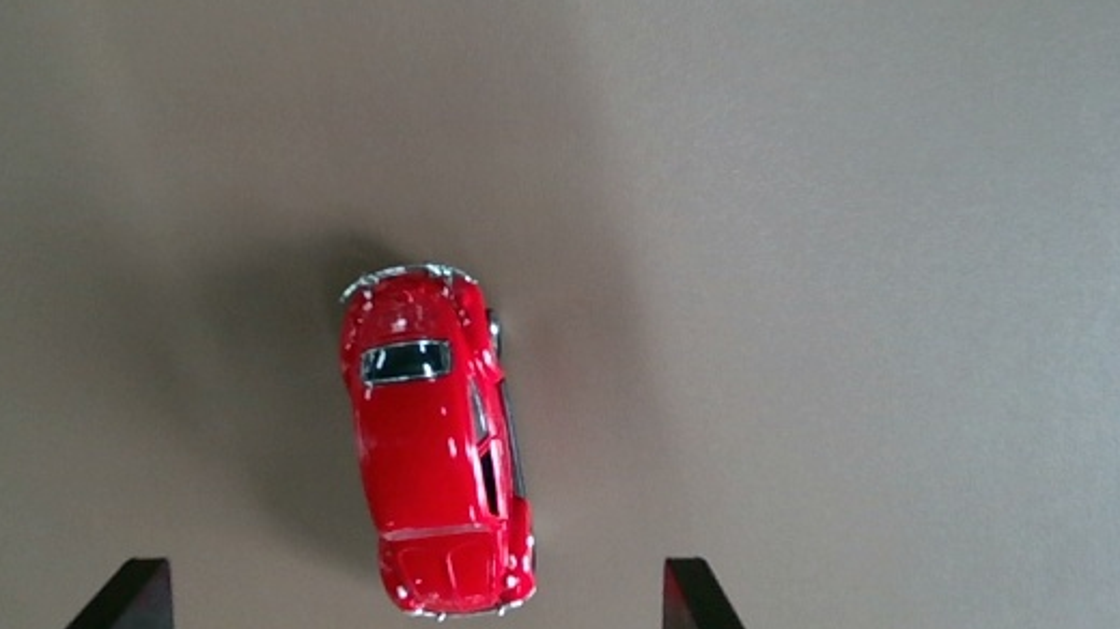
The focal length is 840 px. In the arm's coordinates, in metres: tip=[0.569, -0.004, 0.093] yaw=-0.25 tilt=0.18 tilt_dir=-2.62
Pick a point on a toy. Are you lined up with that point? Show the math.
Toy: pixel (434, 442)
Where the gripper would land: (465, 433)
Error right in the image ≈ -0.009 m
Error up in the image ≈ -0.002 m
Image right, in the arm's axes = (cos(yaw), sin(yaw)) = (cos(-0.25), sin(-0.25)) = (0.969, -0.247)
Image up, in the arm's axes = (-sin(yaw), cos(yaw)) = (0.247, 0.969)
Move = error right * image right + error up * image up = -0.009 * (0.969, -0.247) + (-0.002) * (0.247, 0.969) = (-0.009, 0.000) m
New position = tip + move = (0.569, -0.004) + (-0.009, 0.000) = (0.560, -0.004) m
Length of the move = sqrt((-0.009)^2 + 0.000^2) = 0.009 m
Lined up (within 0.02 m)? 0.009 < 0.02, so yes
